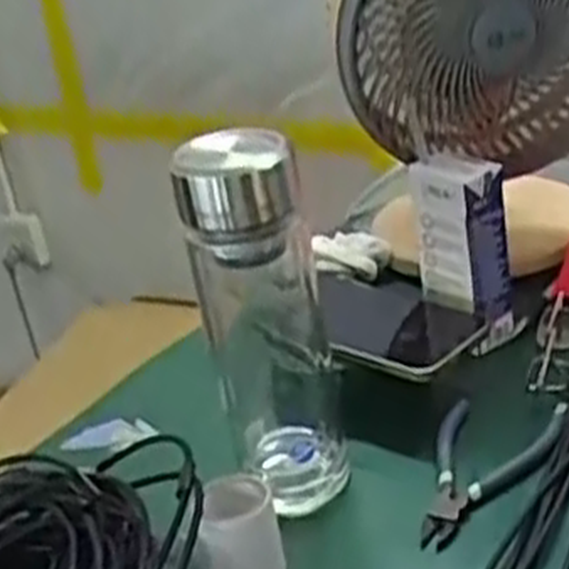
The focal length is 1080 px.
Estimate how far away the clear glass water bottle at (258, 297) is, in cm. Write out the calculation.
Endpoints: (226, 128), (297, 516)
Actual span ≈ 22.2 cm
Span in pixels = √((297 - 226)² + (516 - 128)²) = 394 px
Distance from the camera = focal length × actual span / span in pixels = 1080 × 22.2 / 394 = 60.9 cm
